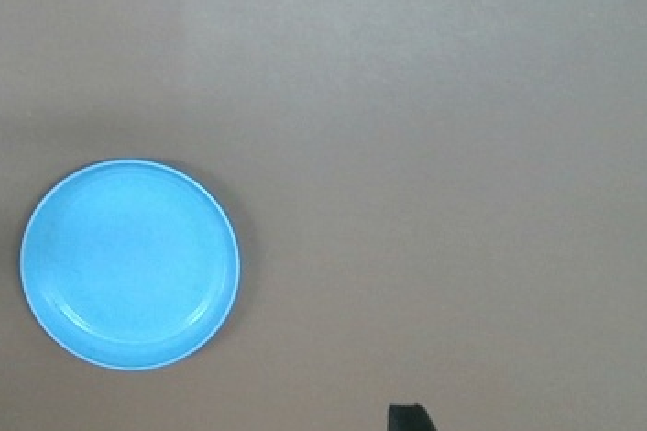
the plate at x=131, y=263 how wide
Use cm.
About 19.9 cm
